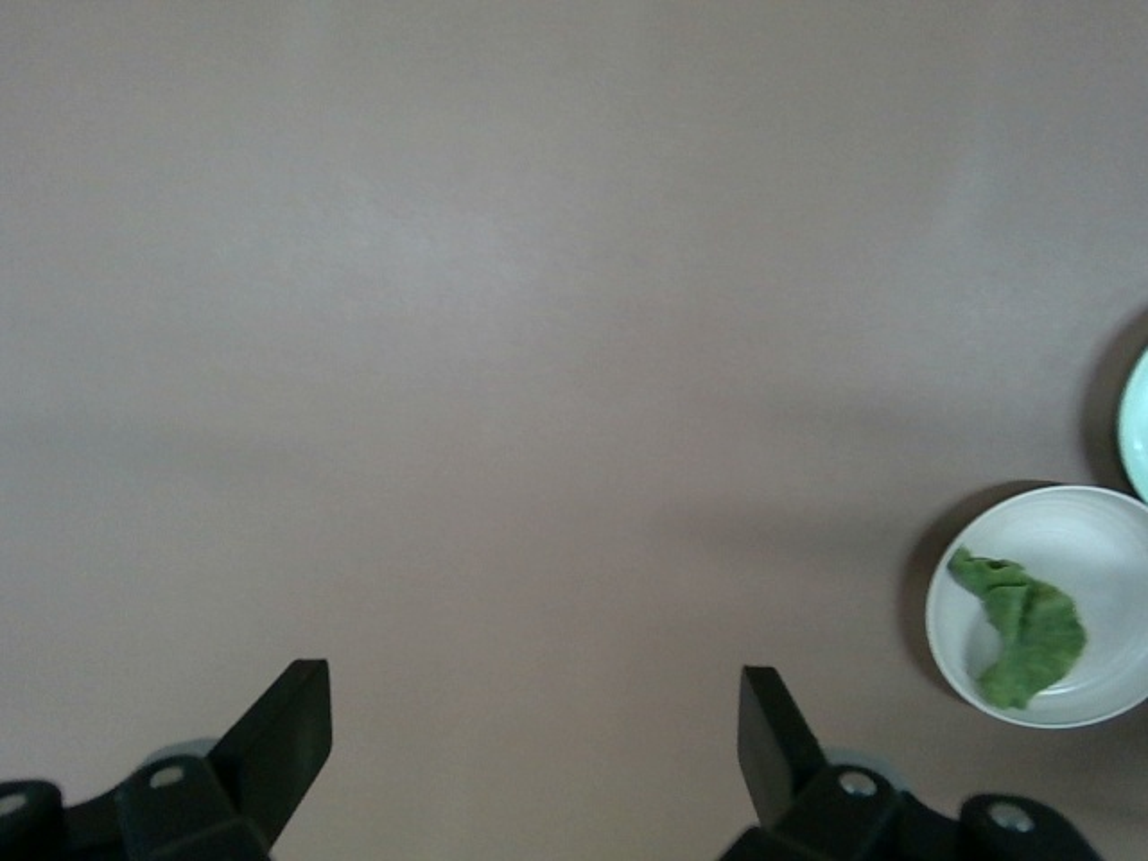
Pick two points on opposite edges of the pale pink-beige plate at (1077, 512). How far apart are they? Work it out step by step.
Actual size ≈ 19.3 cm
Opposite edges: (1035, 490), (1035, 727)
Size in pixels = 727 - 490 = 237 px
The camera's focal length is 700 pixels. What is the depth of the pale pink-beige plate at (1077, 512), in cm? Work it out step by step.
Distance from the camera = focal length * actual size / size in pixels = 700 * 19.3 / 237 = 57.0 cm
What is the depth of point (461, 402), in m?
0.571
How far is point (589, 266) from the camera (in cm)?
54.5
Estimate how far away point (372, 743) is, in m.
0.626
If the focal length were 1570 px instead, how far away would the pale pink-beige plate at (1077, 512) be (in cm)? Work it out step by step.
Distance from the camera = focal length * actual size / size in pixels = 1570 * 19.3 / 237 = 127.9 cm
